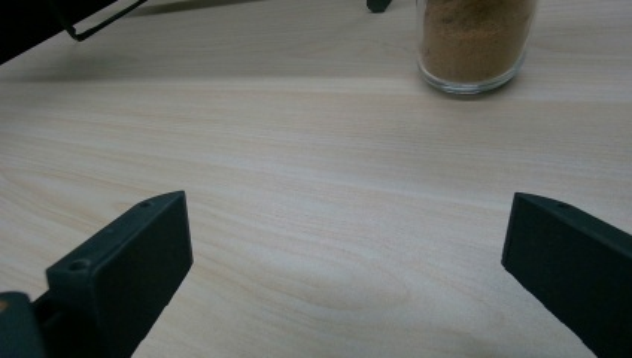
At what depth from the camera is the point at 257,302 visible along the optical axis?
0.119m

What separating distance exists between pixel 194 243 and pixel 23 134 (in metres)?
0.236

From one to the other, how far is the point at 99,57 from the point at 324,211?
36.8 cm

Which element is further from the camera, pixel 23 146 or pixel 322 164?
pixel 23 146

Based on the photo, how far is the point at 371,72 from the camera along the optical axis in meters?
0.207

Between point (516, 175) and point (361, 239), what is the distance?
0.068 metres

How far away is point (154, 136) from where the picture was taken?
0.217 meters

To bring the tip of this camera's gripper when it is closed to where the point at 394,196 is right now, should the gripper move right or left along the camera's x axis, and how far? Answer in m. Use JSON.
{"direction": "right", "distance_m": 0.024}

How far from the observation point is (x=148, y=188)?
0.180m

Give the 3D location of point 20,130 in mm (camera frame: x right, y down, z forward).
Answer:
(-254, -41, 276)

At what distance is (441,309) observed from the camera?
0.103 m

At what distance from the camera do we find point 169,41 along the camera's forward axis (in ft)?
1.137

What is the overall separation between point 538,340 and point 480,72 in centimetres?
11.7

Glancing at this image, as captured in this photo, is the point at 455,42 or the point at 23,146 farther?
the point at 23,146

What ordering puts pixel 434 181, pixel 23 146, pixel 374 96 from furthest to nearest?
1. pixel 23 146
2. pixel 374 96
3. pixel 434 181

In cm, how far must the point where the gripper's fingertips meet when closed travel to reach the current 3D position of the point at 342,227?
2.5

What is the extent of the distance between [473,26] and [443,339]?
12.8 cm

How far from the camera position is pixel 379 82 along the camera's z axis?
0.647ft

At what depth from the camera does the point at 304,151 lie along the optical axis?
170mm

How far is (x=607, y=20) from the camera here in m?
0.187

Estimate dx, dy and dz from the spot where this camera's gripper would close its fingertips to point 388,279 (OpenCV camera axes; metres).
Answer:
(0.017, 0.029, 0.001)

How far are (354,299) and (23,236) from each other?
18.6 centimetres

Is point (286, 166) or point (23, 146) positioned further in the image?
point (23, 146)

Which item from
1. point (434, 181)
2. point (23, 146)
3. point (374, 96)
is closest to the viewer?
point (434, 181)

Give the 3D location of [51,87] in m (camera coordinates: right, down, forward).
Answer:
(-0.274, -0.095, 0.334)

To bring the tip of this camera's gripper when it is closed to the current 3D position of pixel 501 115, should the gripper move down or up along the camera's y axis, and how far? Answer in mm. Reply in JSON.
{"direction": "up", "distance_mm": 37}

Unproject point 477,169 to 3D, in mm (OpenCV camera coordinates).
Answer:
(69, -4, 136)
